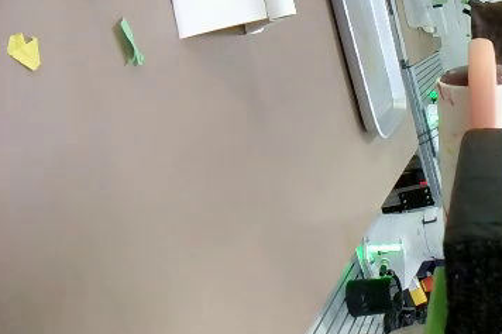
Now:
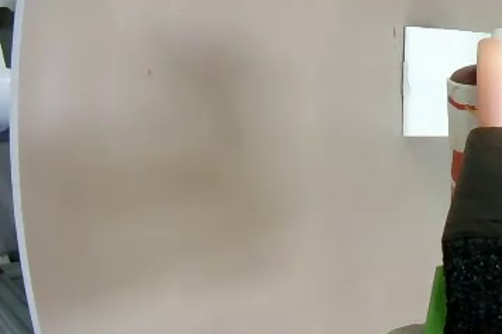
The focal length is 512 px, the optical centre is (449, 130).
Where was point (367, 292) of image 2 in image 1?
[184, 207]
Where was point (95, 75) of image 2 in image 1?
out of view
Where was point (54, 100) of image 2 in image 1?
out of view
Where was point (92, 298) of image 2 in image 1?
out of view
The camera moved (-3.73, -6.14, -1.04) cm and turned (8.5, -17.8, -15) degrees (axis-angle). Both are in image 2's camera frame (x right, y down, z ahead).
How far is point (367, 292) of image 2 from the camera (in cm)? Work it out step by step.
Match in image 1: (184, 207)
Lens distortion: too large to triangulate
Depth ~ 42.3 cm
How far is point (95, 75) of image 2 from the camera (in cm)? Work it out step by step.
Match in image 1: out of view, so can't triangulate
Depth ~ 20.5 cm
